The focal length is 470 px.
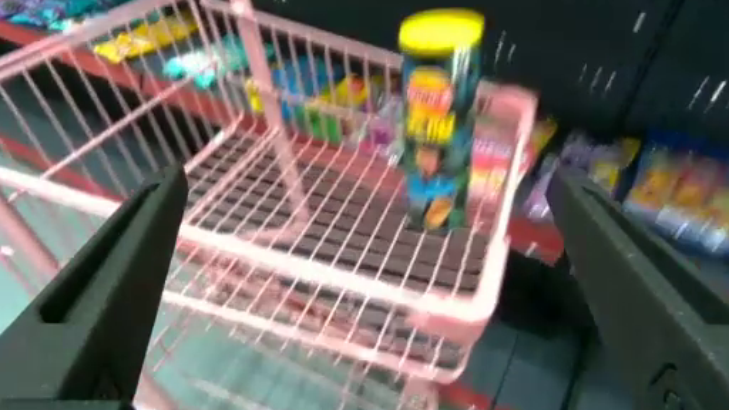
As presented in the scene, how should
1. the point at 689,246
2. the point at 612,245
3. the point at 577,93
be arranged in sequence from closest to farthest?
the point at 612,245 < the point at 689,246 < the point at 577,93

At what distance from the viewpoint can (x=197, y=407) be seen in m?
0.923

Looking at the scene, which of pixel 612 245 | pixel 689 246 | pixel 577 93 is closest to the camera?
pixel 612 245

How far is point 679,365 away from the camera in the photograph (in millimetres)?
81

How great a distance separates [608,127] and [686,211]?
24.3 cm

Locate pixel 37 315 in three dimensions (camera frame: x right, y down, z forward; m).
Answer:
(-0.056, 0.019, 0.075)

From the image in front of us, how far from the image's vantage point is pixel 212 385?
95.1cm

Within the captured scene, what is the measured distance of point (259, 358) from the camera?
3.260 feet

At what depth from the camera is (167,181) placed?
0.380 ft

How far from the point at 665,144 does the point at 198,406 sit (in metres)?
0.981

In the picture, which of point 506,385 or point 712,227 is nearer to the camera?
point 712,227

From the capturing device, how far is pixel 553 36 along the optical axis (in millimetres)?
787

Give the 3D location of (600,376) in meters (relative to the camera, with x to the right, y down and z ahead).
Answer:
(0.460, 0.336, 0.916)

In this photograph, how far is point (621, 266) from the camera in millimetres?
97

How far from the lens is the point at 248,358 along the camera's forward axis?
990 mm

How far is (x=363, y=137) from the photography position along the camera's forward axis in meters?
0.753

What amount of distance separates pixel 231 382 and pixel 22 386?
0.990 meters

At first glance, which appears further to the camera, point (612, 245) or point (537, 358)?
point (537, 358)

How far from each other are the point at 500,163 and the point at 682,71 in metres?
0.329

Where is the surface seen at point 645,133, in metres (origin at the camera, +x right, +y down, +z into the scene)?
(0.484, -0.124, 0.812)

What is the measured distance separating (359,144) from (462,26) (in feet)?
1.251

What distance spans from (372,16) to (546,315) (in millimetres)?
714
